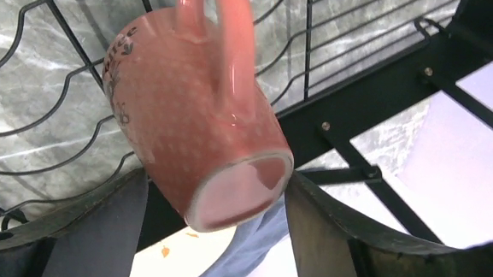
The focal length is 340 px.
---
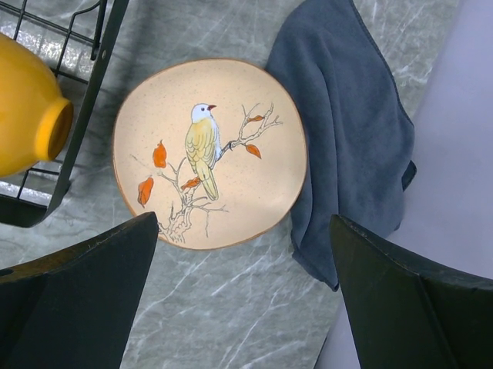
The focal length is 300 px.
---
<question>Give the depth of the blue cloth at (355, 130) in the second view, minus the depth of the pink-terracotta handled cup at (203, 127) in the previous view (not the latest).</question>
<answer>10in</answer>
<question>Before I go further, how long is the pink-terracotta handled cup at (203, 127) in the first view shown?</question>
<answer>4in</answer>
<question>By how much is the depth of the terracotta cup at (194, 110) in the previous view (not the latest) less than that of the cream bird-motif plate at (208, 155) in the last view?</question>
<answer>8in</answer>
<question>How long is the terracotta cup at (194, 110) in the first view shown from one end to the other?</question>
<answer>4in</answer>
